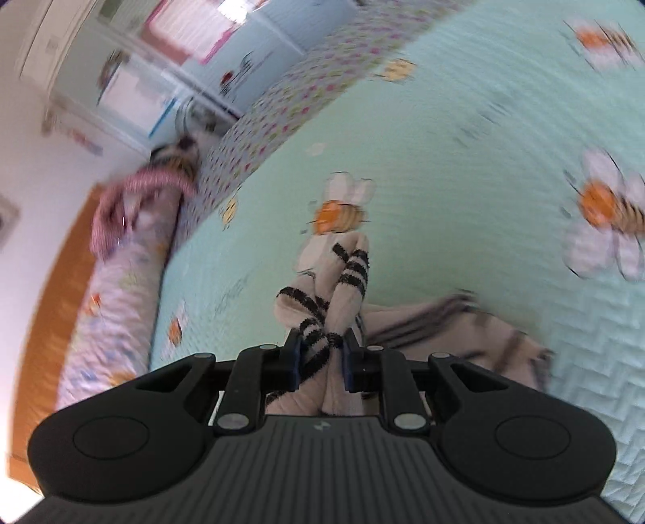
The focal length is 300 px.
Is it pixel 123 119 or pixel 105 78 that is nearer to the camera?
pixel 105 78

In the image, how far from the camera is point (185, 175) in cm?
127.1

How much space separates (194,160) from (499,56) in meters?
1.526

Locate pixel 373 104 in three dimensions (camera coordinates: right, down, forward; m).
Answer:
(0.104, -0.337, 0.565)

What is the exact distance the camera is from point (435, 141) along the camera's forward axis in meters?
0.405

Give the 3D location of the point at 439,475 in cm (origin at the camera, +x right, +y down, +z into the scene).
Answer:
(2.2, 4.0, 4.4)

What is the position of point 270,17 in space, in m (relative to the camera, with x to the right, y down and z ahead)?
(-0.381, -1.743, 1.580)

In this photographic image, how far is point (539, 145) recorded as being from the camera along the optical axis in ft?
0.911

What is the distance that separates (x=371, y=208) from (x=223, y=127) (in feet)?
7.211

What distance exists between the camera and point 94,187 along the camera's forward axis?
4.806 feet

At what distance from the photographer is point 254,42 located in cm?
170.6

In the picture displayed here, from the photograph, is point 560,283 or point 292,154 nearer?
point 560,283

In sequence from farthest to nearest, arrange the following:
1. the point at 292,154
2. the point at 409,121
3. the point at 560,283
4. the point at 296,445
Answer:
the point at 292,154, the point at 409,121, the point at 560,283, the point at 296,445

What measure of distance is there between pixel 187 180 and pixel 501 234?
4.362 feet

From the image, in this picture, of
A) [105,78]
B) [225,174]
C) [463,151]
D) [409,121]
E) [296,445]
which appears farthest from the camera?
[105,78]

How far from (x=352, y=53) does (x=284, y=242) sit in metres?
0.686

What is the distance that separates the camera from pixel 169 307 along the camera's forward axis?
0.888m

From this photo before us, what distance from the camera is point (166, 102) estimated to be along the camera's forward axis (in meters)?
1.893

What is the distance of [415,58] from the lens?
0.539 meters

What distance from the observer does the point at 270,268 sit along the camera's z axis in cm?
56.0

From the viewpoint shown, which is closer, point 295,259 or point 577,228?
point 577,228

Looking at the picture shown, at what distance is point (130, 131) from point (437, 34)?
8.113 feet

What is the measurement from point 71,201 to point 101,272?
98.4 cm
